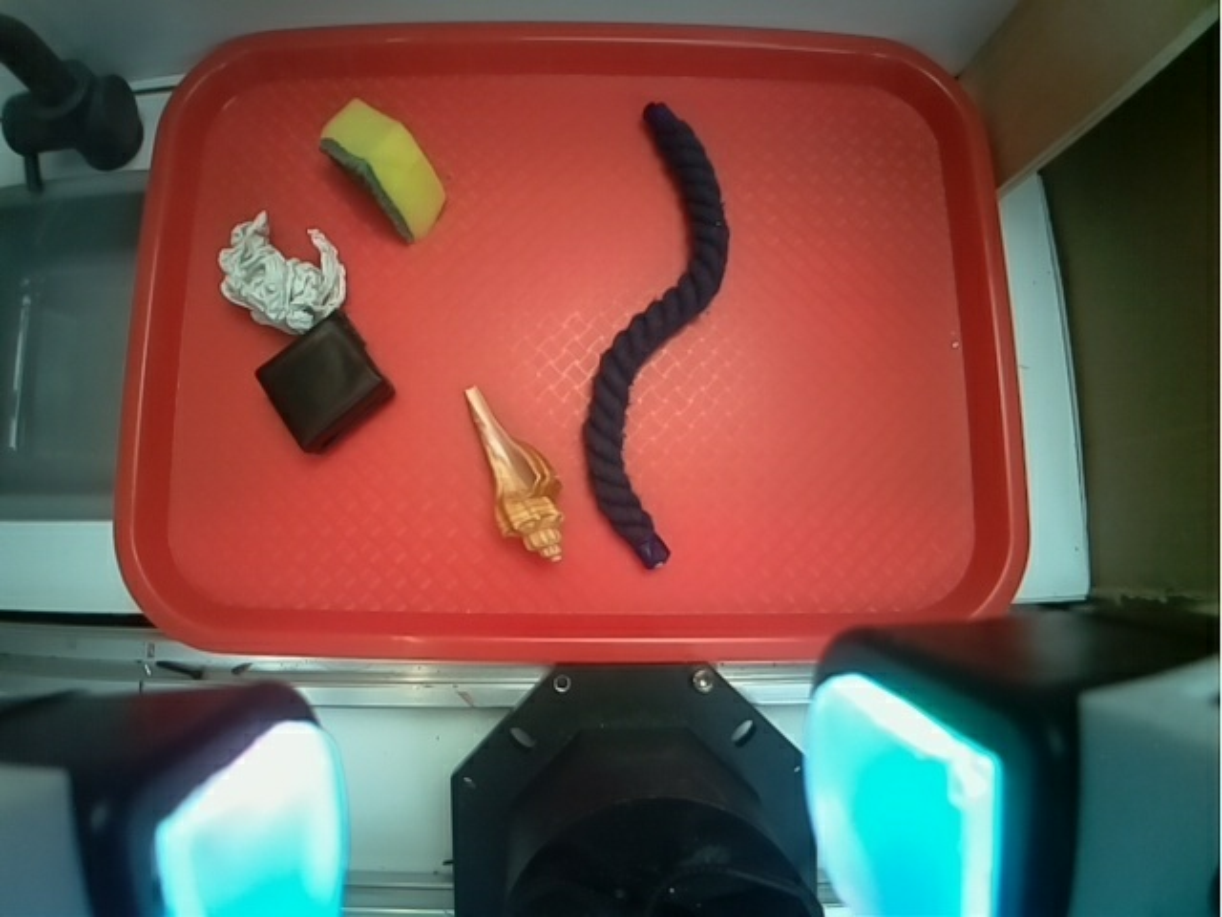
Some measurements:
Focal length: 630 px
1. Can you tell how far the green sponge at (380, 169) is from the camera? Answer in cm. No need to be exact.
Estimated at 26 centimetres.
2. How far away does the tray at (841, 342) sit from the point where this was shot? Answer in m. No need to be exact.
Somewhere near 0.29 metres.
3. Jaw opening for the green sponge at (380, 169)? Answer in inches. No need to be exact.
Something like 1 inch.
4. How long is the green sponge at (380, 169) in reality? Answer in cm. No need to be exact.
I make the green sponge at (380, 169) about 6 centimetres.
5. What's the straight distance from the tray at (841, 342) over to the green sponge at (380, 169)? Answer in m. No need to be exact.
Best guess: 0.22 metres.
